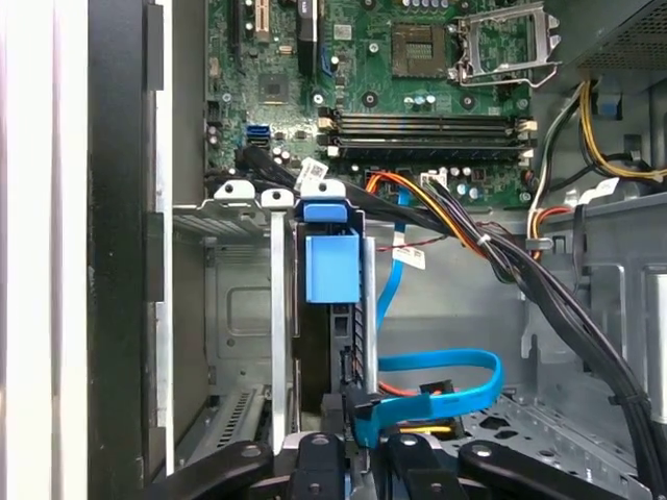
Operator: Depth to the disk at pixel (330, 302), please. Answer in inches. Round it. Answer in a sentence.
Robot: The disk at pixel (330, 302) is at a depth of 6 inches.
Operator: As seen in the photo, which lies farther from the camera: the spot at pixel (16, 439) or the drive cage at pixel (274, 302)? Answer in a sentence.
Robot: Of the spot at pixel (16, 439) and the drive cage at pixel (274, 302), the more remote from the camera is the spot at pixel (16, 439).
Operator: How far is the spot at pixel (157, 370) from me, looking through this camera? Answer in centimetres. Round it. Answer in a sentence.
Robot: The spot at pixel (157, 370) appears at a camera distance of 15 centimetres.
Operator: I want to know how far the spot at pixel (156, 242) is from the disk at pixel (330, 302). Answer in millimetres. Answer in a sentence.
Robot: A string stretched from the spot at pixel (156, 242) to the disk at pixel (330, 302) would measure 68 millimetres.
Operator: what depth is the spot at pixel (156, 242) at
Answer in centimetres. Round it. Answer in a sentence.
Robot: The camera sees the spot at pixel (156, 242) at a depth of 15 centimetres.
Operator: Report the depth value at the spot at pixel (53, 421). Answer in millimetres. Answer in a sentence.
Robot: The spot at pixel (53, 421) is at a depth of 305 millimetres.
